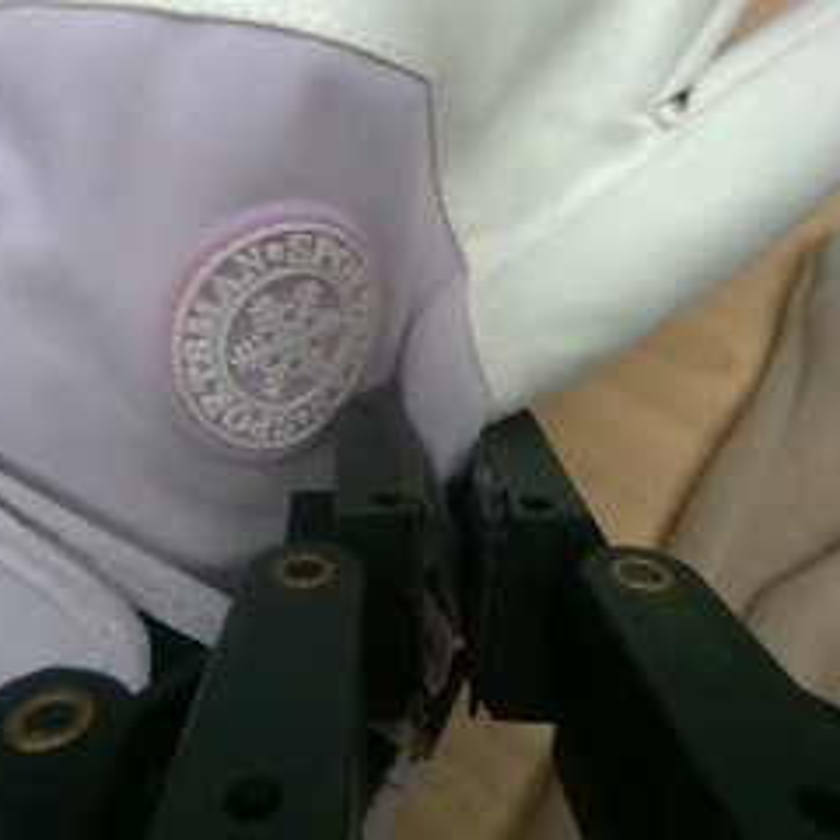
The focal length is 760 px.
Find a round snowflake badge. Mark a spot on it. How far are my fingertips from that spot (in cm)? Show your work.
Where the fingertips would meet: pixel (412, 463), depth ≈ 11.2 cm
Round snowflake badge: pixel (281, 341), depth ≈ 9.1 cm
Ahead = object depth - fingertip depth = 9.1 - 11.2 = -2.1 cm
Right of the fingertips ≈ -1.7 cm
Down from the fingertips ≈ -1.6 cm
Total distance = √(ahead² + right² + down²) = √((-2.1)² + (-1.7)² + (-1.6)²) = 3.1 cm
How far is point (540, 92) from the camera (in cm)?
9.4
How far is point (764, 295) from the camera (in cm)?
20.3
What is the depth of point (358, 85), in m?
0.087
